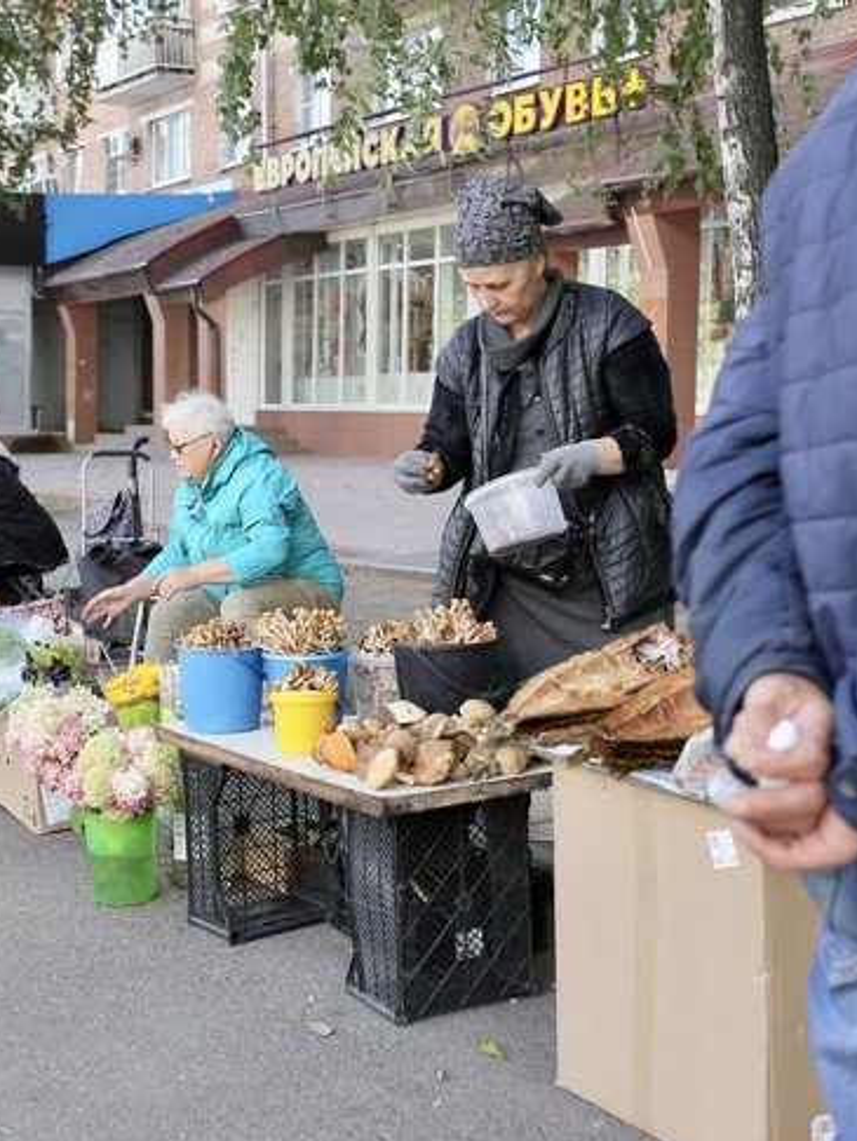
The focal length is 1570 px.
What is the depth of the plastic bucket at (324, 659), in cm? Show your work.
Edge pixels: (262, 667), (347, 673)
Actual size ≈ 23.6 cm
Apparent size = √((347 − 262)² + (673 − 667)²) = 85 px
Depth = focal length × actual size ÷ apparent size = 1570 × 23.6 ÷ 85 = 435.9 cm
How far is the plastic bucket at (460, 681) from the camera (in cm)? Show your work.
Edge pixels: (396, 680), (510, 674)
Actual size ≈ 29.5 cm
Apparent size = √((510 − 396)² + (680 − 674)²) = 114 px
Depth = focal length × actual size ÷ apparent size = 1570 × 29.5 ÷ 114 = 406.3 cm
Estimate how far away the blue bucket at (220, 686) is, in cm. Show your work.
Edge pixels: (219, 650), (219, 735)
Actual size ≈ 23.8 cm
Apparent size = 735 − 650 = 85 px
Depth = focal length × actual size ÷ apparent size = 1570 × 23.8 ÷ 85 = 439.6 cm
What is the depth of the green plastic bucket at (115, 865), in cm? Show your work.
Edge pixels: (120, 817), (120, 908)
Actual size ≈ 28.3 cm
Apparent size = 908 − 817 = 91 px
Depth = focal length × actual size ÷ apparent size = 1570 × 28.3 ÷ 91 = 488.3 cm
